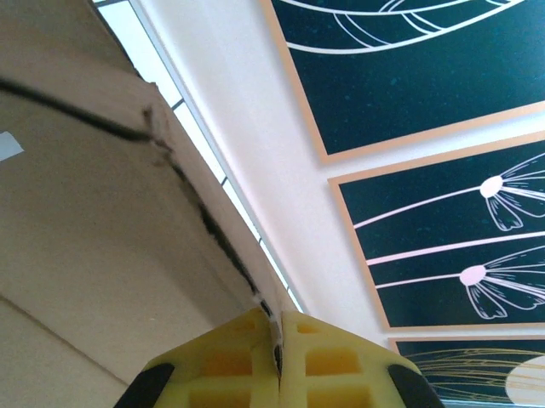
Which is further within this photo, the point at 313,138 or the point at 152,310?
the point at 313,138

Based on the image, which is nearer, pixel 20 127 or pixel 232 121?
pixel 20 127

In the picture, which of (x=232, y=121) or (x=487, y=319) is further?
(x=487, y=319)

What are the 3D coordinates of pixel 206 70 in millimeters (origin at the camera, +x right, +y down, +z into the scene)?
(-70, -147, 363)

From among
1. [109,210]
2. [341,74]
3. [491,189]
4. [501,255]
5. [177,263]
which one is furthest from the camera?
[501,255]

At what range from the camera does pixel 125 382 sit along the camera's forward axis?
225mm

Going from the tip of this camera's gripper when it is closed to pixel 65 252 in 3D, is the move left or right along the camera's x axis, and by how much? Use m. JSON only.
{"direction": "left", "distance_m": 0.129}

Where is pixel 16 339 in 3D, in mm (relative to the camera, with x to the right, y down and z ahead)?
(-135, 71, 177)

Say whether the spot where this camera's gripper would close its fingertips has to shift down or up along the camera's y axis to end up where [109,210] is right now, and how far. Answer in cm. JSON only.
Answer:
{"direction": "up", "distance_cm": 3.1}

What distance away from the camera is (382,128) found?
0.365 metres

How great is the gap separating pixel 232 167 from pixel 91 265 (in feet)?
0.752

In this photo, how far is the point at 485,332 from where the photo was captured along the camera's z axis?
52.9 centimetres

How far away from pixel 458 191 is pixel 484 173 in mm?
33

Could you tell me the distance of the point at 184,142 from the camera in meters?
0.335

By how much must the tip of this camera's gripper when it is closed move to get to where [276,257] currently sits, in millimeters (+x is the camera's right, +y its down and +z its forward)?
(7, 43, 413)

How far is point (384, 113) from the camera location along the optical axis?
35.4 centimetres

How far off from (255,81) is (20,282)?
27.9 centimetres

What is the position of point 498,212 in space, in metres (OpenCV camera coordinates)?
(0.270, 0.008, 0.396)

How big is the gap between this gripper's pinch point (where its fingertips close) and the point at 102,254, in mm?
177

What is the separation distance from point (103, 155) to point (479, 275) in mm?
482

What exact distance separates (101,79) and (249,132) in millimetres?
174

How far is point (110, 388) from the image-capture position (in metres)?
0.215

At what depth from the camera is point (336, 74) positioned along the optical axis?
13.44 inches

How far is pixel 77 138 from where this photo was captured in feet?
0.766

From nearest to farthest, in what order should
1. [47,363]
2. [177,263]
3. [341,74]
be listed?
[47,363]
[177,263]
[341,74]

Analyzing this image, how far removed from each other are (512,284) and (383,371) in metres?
0.509

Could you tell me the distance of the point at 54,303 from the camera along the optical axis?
0.642ft
